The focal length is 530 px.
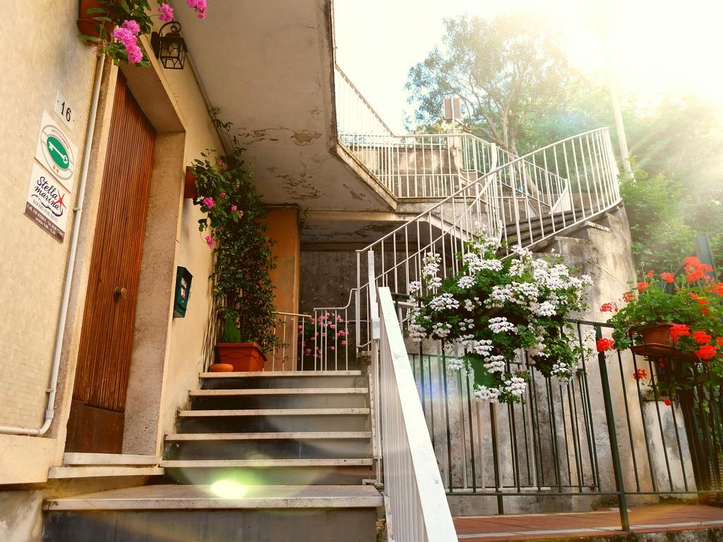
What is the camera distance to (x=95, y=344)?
9.27 feet

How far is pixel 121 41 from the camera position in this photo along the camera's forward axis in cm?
226

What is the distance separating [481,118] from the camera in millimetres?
16938

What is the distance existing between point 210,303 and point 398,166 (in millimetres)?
4202

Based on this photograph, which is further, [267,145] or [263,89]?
[267,145]

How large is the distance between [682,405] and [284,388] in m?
3.90

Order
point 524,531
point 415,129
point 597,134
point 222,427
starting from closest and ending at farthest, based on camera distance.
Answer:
1. point 524,531
2. point 222,427
3. point 597,134
4. point 415,129

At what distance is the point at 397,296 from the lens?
5.12 m

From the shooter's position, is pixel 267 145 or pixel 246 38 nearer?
pixel 246 38

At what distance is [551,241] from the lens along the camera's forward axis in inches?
237

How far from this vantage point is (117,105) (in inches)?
127

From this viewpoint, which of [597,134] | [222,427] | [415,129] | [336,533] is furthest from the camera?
[415,129]

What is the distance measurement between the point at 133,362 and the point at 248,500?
1.69 metres

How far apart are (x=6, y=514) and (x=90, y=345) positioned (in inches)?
42.8

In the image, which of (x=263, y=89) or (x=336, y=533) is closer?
(x=336, y=533)

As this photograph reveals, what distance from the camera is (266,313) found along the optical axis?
572 centimetres

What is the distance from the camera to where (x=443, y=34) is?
16781mm

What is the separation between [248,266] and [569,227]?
11.9 ft

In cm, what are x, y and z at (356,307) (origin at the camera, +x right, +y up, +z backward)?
(-4, -35, -513)

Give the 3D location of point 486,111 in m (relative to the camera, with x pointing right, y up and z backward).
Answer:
(3.91, 5.02, -16.61)

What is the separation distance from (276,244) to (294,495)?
4499mm

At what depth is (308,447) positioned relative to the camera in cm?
335

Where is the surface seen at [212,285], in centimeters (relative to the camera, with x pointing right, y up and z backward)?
(-138, -13, -489)
